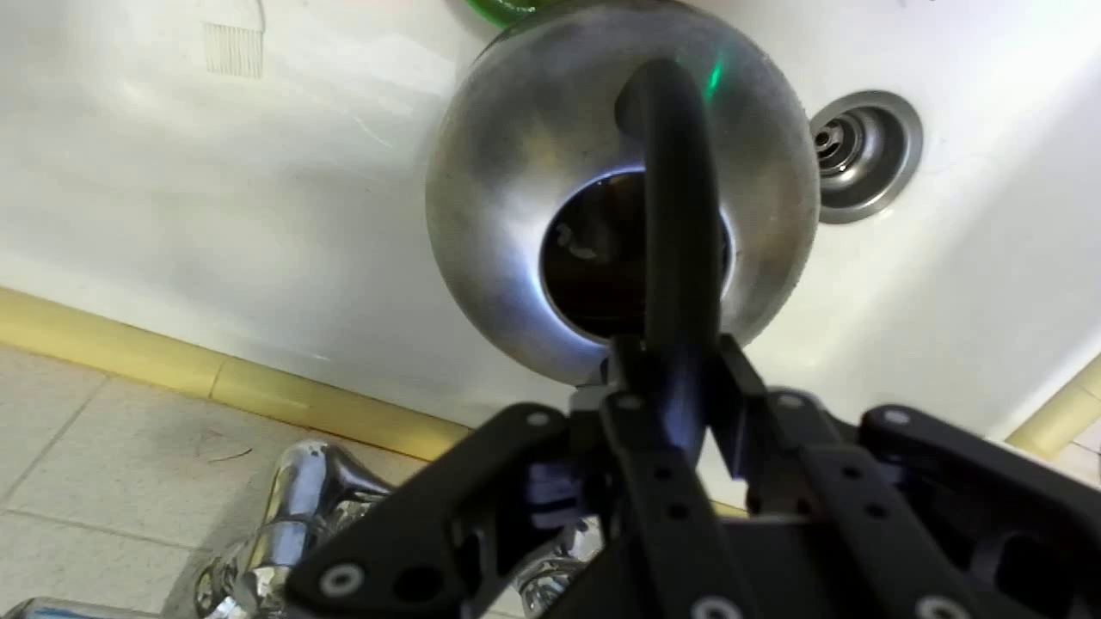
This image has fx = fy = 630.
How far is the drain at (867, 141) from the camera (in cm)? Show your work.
Real span ≈ 10.2 cm
Opposite edges: (863, 91), (875, 213)
Span in the image = √((875 − 863)² + (213 − 91)²) = 123 px
Depth = focal length × real span ÷ span in the image = 630 × 10.2 ÷ 123 = 52.2 cm
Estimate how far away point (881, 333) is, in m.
0.56
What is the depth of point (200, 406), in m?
0.36
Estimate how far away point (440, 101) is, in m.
0.45
